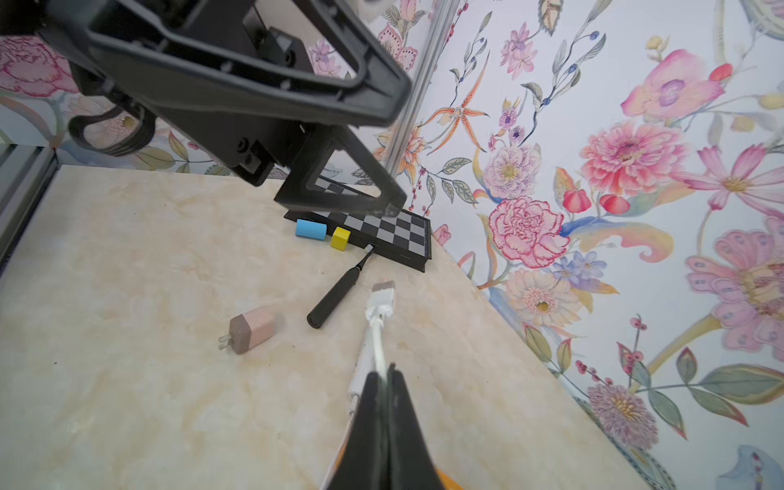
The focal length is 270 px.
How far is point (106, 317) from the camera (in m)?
0.317
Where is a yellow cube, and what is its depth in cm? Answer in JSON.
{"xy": [340, 238], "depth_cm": 53.3}
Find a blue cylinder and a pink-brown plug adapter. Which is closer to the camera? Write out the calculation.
Blue cylinder: pixel (310, 228), depth ≈ 52.7 cm
Pink-brown plug adapter: pixel (250, 329), depth ≈ 32.2 cm
Comparison: 32.2 < 52.7
Closer: pink-brown plug adapter
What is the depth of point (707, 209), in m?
0.361
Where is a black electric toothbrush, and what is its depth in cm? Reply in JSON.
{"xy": [339, 293], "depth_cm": 43.6}
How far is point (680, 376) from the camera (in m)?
0.387
